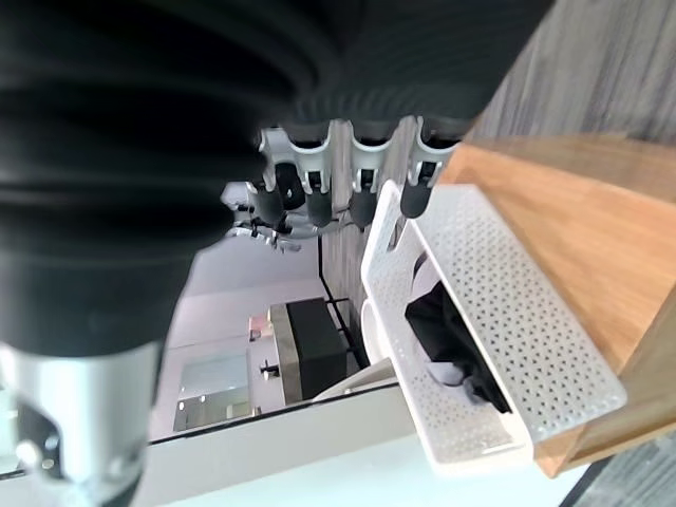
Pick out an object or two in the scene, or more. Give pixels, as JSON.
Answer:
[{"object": "basket", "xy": [476, 316]}]

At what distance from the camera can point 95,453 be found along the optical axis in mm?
69

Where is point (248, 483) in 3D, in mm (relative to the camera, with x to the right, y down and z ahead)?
(-93, 274, 430)

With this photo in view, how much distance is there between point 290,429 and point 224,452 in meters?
0.093

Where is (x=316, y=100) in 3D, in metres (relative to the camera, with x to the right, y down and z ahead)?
(-0.001, -0.036, 0.072)

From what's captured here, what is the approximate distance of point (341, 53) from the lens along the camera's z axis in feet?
0.201

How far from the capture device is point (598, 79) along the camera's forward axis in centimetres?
59.3

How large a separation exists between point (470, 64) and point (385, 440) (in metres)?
0.490

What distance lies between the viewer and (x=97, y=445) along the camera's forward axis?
0.069 meters

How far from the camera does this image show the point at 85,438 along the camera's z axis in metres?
0.066

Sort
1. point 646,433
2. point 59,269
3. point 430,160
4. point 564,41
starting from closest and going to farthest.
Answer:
point 59,269 < point 430,160 < point 646,433 < point 564,41

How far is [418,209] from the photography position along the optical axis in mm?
166

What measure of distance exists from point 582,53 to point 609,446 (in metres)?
0.658

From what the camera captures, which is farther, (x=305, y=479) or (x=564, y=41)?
(x=564, y=41)

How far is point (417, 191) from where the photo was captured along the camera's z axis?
0.151 m

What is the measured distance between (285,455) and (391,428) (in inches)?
5.98

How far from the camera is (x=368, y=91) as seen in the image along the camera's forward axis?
0.072 metres

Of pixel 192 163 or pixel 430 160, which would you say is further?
pixel 430 160
